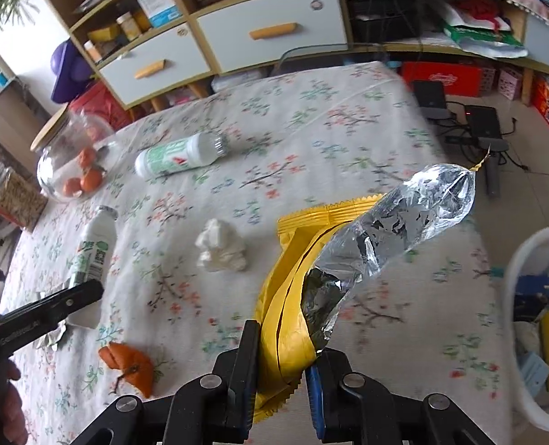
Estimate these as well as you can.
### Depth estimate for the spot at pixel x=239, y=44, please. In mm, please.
658 mm

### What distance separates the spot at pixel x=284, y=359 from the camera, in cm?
8.4 cm

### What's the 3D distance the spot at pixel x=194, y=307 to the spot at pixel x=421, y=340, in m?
0.172 m

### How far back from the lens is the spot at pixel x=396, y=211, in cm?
8.9 cm

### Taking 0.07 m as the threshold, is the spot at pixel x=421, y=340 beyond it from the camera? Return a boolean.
True

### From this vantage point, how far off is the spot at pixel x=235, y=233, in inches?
8.7 in

